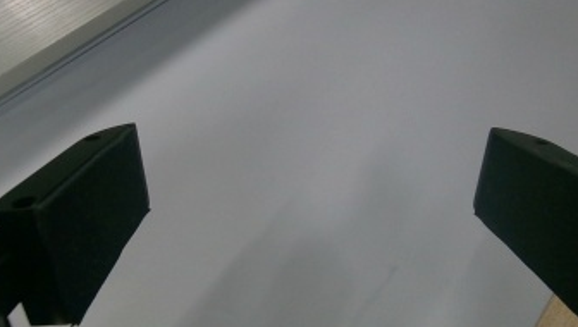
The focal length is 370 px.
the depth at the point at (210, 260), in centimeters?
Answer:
It's about 14.1 centimeters away.
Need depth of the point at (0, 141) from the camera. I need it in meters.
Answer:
Close to 0.175 meters.
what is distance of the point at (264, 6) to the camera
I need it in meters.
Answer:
Roughly 0.220 meters.
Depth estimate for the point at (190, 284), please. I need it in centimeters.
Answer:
Maybe 13.7 centimeters.
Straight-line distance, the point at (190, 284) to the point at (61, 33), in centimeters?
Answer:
About 15.1 centimeters.
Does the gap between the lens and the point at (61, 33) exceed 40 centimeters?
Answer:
Nope
